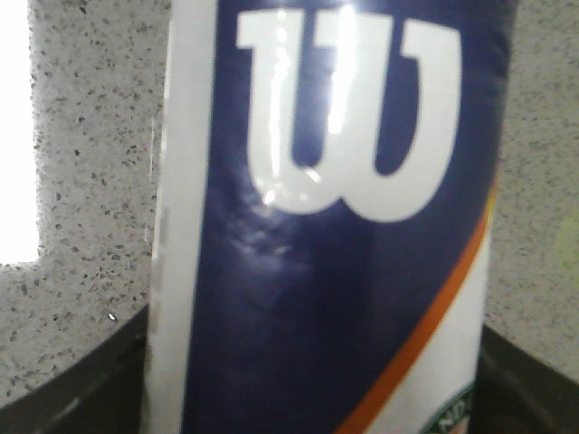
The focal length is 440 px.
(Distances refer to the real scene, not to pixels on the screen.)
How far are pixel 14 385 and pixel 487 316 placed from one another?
0.230 metres

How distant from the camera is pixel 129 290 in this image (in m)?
0.187

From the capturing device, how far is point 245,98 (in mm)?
62

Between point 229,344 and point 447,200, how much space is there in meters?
0.042

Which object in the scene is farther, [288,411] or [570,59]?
[570,59]

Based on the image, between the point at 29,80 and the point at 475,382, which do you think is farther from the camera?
the point at 29,80

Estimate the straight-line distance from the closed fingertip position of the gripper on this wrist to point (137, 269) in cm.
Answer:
9.7

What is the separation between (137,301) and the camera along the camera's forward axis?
7.39 inches

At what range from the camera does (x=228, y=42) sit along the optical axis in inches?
2.43

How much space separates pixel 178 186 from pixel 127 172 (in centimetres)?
12.8

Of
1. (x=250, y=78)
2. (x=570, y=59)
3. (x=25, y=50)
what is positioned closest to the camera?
(x=250, y=78)

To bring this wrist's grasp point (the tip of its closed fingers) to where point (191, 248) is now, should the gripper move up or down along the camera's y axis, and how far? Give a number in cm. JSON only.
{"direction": "up", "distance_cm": 2.6}

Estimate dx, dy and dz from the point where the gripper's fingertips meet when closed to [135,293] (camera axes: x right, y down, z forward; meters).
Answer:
(-0.066, 0.004, 0.071)

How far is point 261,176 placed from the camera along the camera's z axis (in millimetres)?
63

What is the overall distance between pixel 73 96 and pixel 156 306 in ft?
0.448

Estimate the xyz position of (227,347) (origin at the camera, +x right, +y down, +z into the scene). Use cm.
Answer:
(-0.9, 2.1, 6.7)

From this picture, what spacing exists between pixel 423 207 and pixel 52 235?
0.157 meters

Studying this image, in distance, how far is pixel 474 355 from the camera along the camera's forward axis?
74 mm

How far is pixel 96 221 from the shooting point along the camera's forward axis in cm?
18.3

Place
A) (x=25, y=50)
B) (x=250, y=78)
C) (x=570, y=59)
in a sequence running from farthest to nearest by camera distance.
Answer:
(x=570, y=59) > (x=25, y=50) > (x=250, y=78)

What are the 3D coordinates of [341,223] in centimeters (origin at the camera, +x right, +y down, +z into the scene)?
(0.8, 0.3, 6.6)

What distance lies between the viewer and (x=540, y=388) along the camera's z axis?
0.066 meters

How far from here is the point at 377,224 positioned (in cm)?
6.8

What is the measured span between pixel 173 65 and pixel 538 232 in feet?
0.844

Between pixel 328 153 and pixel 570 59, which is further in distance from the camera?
pixel 570 59

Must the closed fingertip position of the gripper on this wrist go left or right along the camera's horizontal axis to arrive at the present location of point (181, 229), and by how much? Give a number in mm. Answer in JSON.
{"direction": "left", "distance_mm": 19}

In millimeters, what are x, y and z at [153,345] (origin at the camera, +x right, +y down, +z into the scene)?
(-22, 23, 74)
